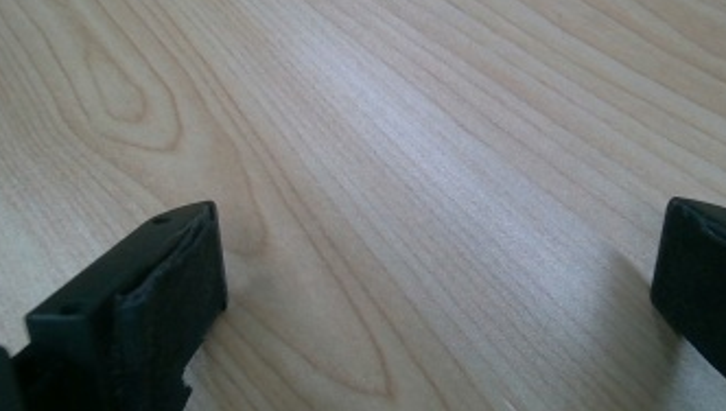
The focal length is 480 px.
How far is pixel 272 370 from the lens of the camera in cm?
9.4

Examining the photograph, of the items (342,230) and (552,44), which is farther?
(552,44)

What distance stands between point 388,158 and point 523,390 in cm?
5.7

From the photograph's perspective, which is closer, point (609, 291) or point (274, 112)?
point (609, 291)

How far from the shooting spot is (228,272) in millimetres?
103

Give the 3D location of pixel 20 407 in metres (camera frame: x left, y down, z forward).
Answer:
(0.034, 0.020, 0.051)

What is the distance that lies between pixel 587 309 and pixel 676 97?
0.064 metres

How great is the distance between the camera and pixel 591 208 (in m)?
0.104

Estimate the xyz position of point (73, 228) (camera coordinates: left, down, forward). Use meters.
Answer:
(0.064, 0.005, 0.109)

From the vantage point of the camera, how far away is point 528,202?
0.106 m

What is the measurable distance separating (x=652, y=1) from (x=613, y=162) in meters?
0.060

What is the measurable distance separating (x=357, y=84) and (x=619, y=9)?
8.0 centimetres

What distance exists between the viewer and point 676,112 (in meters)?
0.114

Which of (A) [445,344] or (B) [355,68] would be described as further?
(B) [355,68]

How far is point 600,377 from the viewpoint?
0.089m

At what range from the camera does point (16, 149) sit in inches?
4.72

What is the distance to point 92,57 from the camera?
0.132 m

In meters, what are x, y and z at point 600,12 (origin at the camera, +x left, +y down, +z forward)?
(-0.068, -0.056, 0.130)

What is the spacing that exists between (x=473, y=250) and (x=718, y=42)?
9.5cm

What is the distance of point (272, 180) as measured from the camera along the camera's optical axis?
112 mm
